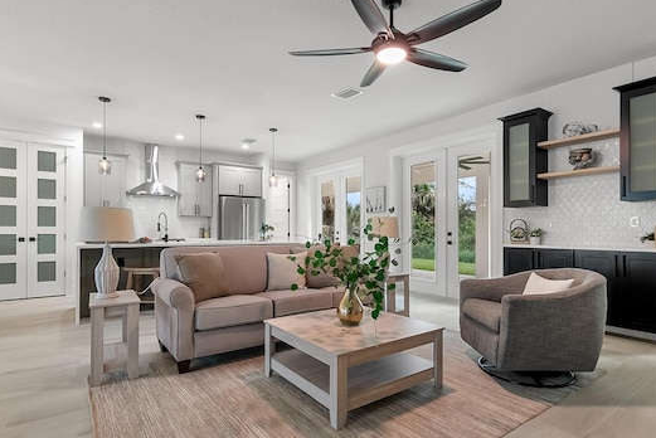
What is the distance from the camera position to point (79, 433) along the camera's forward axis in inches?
73.3

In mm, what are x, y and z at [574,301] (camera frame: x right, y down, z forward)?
(1614, 543, 2431)

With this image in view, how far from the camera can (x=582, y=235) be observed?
417cm

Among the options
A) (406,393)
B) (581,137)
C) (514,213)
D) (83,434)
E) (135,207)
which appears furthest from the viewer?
(135,207)

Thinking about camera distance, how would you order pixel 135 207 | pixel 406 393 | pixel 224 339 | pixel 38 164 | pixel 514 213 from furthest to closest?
pixel 135 207 > pixel 38 164 > pixel 514 213 > pixel 224 339 > pixel 406 393

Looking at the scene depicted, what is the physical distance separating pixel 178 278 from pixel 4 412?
1366 millimetres

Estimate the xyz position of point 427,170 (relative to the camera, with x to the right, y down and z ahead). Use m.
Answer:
(1.63, -0.79, 6.14)

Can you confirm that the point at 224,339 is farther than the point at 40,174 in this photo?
No

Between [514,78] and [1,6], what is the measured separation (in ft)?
15.5

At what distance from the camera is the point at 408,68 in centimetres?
393

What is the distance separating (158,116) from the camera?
545 cm

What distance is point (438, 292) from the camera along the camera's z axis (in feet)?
19.3

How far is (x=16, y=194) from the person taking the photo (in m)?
5.59

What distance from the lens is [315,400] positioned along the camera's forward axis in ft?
7.24

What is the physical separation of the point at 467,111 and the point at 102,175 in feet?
20.2

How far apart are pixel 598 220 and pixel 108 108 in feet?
20.5

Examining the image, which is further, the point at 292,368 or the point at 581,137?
the point at 581,137

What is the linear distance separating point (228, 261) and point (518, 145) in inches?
144

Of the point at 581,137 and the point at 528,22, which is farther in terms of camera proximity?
the point at 581,137

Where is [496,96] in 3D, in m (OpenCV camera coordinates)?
(2.11, -1.54, 4.75)

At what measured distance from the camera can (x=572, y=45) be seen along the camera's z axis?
3481mm

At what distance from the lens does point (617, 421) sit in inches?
80.7

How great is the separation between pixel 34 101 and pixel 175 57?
8.70 feet
